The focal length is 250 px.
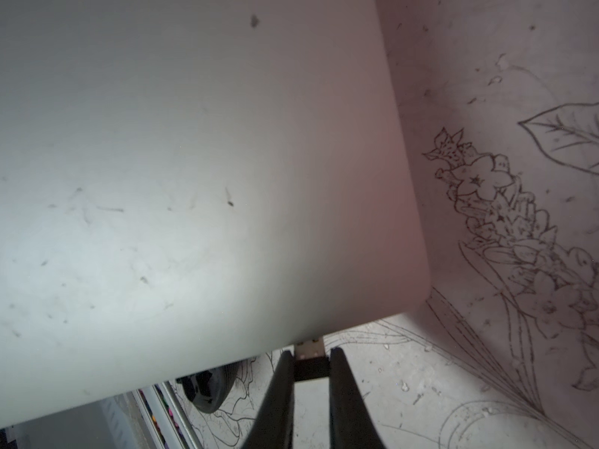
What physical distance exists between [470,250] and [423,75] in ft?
0.27

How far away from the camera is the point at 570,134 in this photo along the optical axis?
91 mm

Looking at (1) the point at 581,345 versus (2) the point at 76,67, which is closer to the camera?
(2) the point at 76,67

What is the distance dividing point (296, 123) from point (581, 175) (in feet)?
0.36

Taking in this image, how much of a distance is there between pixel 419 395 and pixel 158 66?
0.538 feet

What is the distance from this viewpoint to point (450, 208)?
4.48 inches

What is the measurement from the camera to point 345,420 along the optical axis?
63 mm

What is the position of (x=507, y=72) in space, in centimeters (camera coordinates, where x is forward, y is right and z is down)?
(10.1, 8.8, -6.0)

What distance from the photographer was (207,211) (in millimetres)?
77

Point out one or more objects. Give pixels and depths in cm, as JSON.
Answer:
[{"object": "laptop", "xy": [172, 194], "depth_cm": 7.6}]

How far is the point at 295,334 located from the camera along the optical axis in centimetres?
8.4

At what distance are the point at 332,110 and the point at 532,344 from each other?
119mm

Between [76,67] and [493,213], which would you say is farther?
[493,213]

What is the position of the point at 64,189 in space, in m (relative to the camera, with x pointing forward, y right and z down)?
(0.076, -0.067, -0.009)

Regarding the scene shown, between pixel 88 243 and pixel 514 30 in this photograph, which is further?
pixel 514 30

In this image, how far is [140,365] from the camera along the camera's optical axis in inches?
3.27

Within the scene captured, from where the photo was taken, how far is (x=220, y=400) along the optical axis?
165mm

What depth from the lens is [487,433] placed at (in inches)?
4.29
